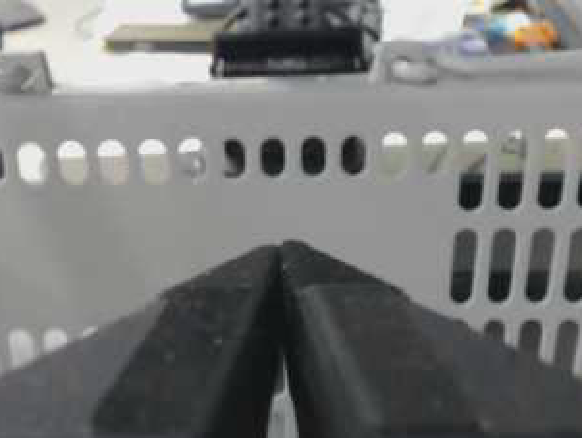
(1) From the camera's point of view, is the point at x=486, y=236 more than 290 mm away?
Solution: Yes.
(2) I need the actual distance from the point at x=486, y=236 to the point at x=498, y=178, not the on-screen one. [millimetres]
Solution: 21 mm
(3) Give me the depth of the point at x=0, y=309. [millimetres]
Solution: It's roughly 430 mm from the lens.
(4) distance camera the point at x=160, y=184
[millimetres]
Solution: It's roughly 416 mm from the lens.
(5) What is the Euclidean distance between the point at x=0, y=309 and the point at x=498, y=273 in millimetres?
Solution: It comes to 172 mm.
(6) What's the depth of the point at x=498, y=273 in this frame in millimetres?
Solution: 432 mm or so.
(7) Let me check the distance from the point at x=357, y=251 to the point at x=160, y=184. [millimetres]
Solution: Roughly 72 mm in a straight line.
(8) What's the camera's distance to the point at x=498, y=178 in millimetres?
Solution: It's roughly 423 mm from the lens.
